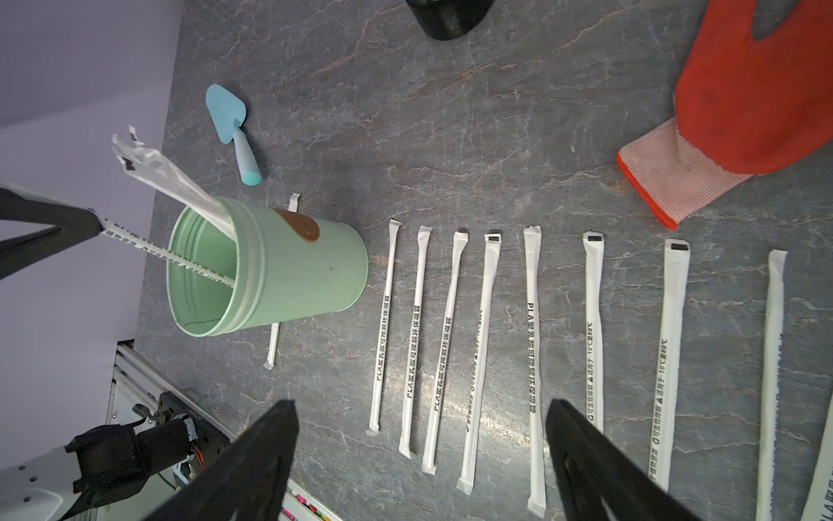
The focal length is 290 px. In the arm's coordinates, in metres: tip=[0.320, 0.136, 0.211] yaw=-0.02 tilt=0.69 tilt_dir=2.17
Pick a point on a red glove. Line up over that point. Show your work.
Red glove: at (744, 100)
Where the gripper would land: (510, 328)
Offset right in the picture ≈ 0.161 m
Offset up in the picture ≈ 0.160 m
Picture right, in the arm's axes = (cos(yaw), sin(yaw)) = (cos(-0.02), sin(-0.02)) = (1.000, -0.020)
Picture up, in the arm's axes = (-sin(yaw), cos(yaw)) = (0.020, 1.000)
Move = offset right * picture right + offset up * picture up = 0.161 * (1.000, -0.020) + 0.160 * (0.020, 1.000) = (0.164, 0.157) m
New position = tip + move = (0.320, 0.136) + (0.164, 0.157) = (0.484, 0.293) m
Distance to move = sqrt(0.164^2 + 0.157^2) = 0.227 m
Already lined up (within 0.02 m)? 0.227 >= 0.02, so no
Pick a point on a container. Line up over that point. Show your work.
Container: at (288, 271)
Where the gripper would land: (510, 328)
Offset right in the picture ≈ -0.167 m
Offset up in the picture ≈ 0.047 m
Picture right, in the arm's axes = (cos(yaw), sin(yaw)) = (cos(-0.02), sin(-0.02)) = (1.000, -0.020)
Picture up, in the arm's axes = (-sin(yaw), cos(yaw)) = (0.020, 1.000)
Move = offset right * picture right + offset up * picture up = -0.167 * (1.000, -0.020) + 0.047 * (0.020, 1.000) = (-0.166, 0.050) m
New position = tip + move = (0.320, 0.136) + (-0.166, 0.050) = (0.154, 0.186) m
Distance to move = sqrt((-0.166)^2 + 0.050^2) = 0.173 m
Already lined up (within 0.02 m)? 0.173 >= 0.02, so no
